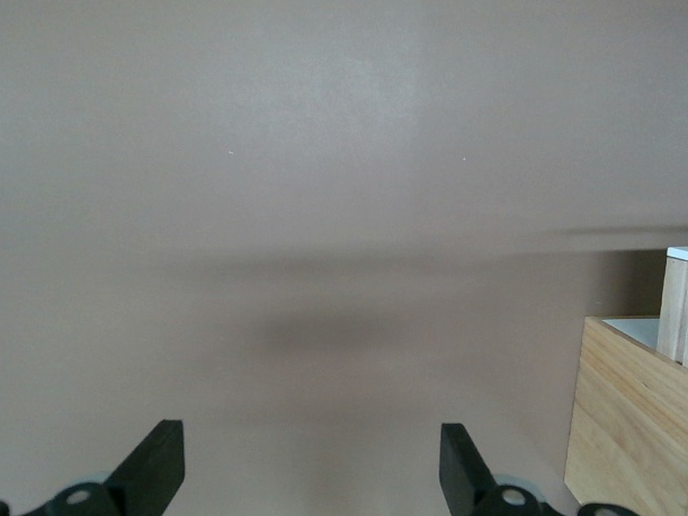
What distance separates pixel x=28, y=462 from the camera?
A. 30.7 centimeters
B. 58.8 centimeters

B

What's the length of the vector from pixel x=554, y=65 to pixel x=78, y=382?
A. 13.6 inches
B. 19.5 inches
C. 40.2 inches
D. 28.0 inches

D

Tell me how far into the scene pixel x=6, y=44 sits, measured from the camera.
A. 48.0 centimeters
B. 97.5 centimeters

A

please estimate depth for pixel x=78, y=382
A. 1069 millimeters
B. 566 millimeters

B

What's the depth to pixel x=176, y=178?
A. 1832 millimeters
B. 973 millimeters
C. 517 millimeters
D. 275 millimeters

C

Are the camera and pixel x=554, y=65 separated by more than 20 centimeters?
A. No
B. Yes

B

